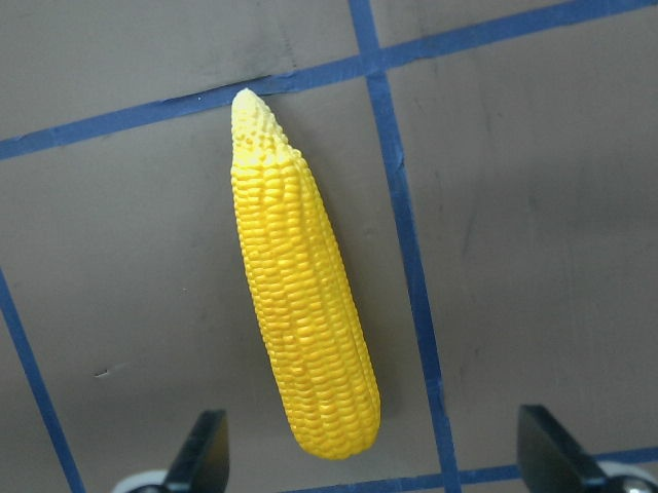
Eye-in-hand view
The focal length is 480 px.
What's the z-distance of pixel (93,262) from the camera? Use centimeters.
27.1 cm.
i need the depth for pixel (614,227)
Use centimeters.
24.2 cm.
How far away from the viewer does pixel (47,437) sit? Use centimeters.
30.2 cm.
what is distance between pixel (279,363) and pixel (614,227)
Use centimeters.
18.2 cm.
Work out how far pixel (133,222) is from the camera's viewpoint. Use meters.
0.263 m.
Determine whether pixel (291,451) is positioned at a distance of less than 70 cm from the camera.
Yes.
